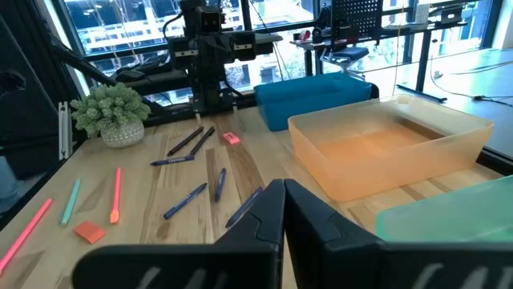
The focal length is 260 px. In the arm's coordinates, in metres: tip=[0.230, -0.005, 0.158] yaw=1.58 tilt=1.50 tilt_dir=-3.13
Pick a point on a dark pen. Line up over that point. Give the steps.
Dark pen: at (193, 195)
Spot straight below the gripper: below the picture
Offset right in the picture ~ -0.140 m
Offset up in the picture ~ 0.247 m
Picture right, in the arm's axes = (cos(yaw), sin(yaw)) = (cos(1.58), sin(1.58)) = (-0.009, 1.000)
Picture up, in the arm's axes = (-sin(yaw), cos(yaw)) = (-1.000, -0.009)
Move = offset right * picture right + offset up * picture up = -0.140 * (-0.009, 1.000) + 0.247 * (-1.000, -0.009) = (-0.246, -0.142) m
Target = tip + move = (0.230, -0.005) + (-0.246, -0.142) = (-0.016, -0.147) m
Length of the move = sqrt((-0.246)**2 + (-0.142)**2) = 0.284 m
Lined up to begin with (within 0.02 m)? 0.284 >= 0.02, so no
